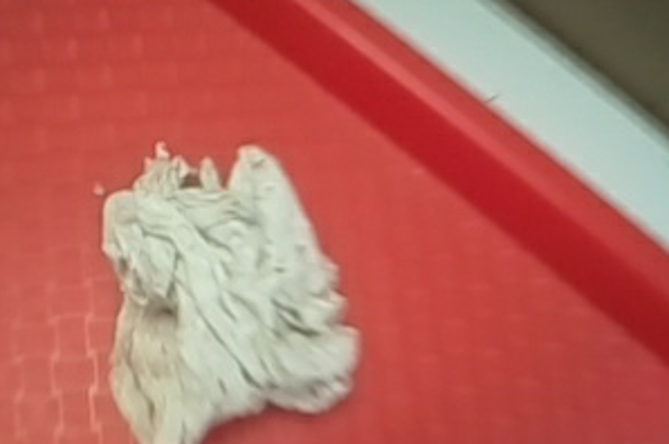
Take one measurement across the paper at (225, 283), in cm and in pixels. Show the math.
Physical span ~ 4.6 cm
Edge pixels: (118, 321), (321, 250)
Span in pixels = sqrt((321 - 118)**2 + (321 - 250)**2) = 215 px
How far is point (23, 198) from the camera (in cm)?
17.1
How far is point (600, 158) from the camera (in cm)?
20.2
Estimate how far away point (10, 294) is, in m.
0.167
